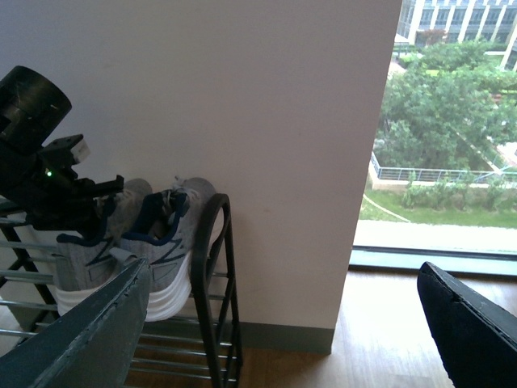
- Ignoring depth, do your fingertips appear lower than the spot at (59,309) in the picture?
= no
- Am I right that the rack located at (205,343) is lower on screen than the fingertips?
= yes
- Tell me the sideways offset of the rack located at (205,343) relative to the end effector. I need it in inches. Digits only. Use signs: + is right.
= -3.2
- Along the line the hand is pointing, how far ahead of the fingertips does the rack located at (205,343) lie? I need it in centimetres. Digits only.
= 20.3
